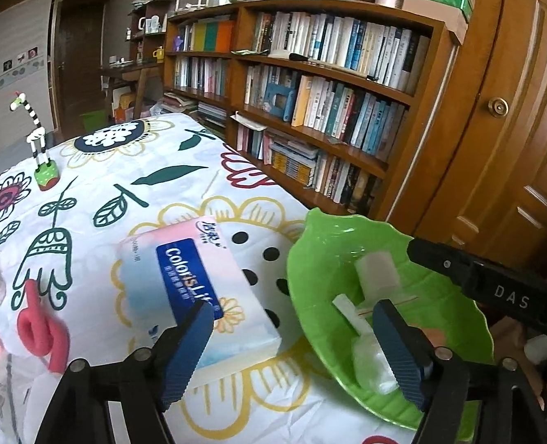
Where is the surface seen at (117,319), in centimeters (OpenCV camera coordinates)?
(-13.6, 8.1, 17.6)

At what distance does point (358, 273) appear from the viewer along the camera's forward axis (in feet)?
0.735

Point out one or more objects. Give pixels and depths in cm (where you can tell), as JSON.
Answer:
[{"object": "crinkled clear wad", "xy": [370, 363]}, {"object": "soft tissue pack", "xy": [195, 294]}, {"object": "quilted floral bedspread", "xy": [161, 191], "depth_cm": 30.6}]

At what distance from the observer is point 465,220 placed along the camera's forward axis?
751 mm

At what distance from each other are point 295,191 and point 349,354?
0.906m

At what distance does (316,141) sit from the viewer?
2.812 ft

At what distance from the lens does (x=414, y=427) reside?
0.372ft

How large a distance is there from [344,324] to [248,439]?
0.125 meters

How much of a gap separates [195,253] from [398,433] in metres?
0.217

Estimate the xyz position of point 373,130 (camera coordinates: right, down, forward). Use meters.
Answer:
(0.330, -0.312, 0.770)

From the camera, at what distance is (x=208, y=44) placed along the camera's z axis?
115.8cm

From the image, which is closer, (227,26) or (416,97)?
(416,97)

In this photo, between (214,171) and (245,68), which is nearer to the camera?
(214,171)

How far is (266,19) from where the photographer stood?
2.716 feet

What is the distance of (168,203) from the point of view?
0.291 meters

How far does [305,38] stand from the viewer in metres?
0.772

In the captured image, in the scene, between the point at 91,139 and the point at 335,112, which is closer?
the point at 91,139

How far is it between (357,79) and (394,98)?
135 mm
